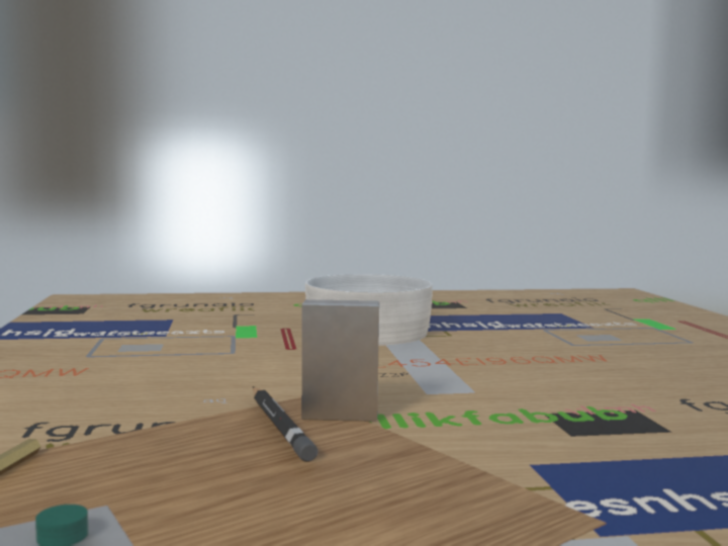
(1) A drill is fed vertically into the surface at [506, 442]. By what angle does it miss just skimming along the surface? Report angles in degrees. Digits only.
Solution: 90
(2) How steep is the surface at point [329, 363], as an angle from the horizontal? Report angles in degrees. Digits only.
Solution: 90
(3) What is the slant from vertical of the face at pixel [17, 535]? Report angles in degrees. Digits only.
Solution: 90
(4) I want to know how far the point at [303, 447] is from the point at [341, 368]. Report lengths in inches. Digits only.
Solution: 2.8
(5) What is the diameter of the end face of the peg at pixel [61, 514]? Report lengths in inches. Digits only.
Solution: 0.6
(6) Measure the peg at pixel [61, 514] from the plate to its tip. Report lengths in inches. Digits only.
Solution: 0.3
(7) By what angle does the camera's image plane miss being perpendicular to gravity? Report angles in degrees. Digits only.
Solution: 82
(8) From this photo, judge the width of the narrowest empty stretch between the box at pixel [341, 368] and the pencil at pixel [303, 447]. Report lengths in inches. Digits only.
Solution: 0.4
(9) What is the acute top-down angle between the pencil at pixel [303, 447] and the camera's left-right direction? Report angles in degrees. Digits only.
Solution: 69
